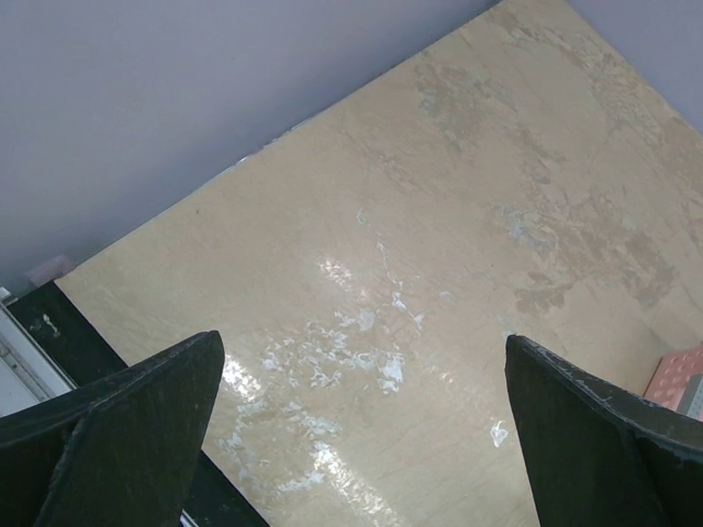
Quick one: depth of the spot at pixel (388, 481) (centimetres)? 37.7 centimetres from the camera.
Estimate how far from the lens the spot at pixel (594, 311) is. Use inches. It's 18.7 inches away.
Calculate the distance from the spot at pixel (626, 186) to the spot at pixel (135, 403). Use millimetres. Straight line: 599 millimetres.
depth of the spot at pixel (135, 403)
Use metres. About 0.099 metres.
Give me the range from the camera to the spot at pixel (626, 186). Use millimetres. I'd say 548 millimetres.
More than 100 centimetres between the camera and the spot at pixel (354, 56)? No.
